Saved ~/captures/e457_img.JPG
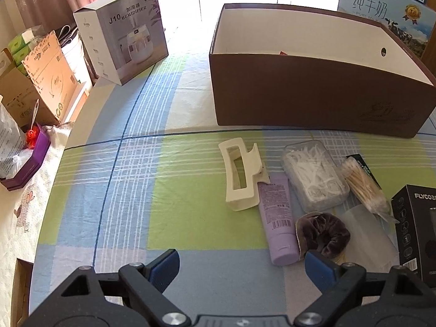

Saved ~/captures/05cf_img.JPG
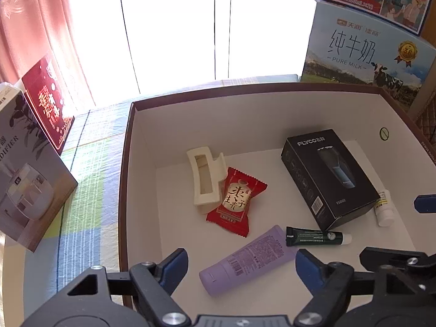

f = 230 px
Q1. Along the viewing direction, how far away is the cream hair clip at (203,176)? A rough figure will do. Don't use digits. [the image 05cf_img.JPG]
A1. Twenty-eight centimetres.

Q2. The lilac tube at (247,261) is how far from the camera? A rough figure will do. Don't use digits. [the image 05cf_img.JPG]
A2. Twenty-three centimetres.

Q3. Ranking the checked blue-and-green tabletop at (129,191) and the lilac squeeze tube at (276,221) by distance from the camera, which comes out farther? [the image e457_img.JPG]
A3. The checked blue-and-green tabletop.

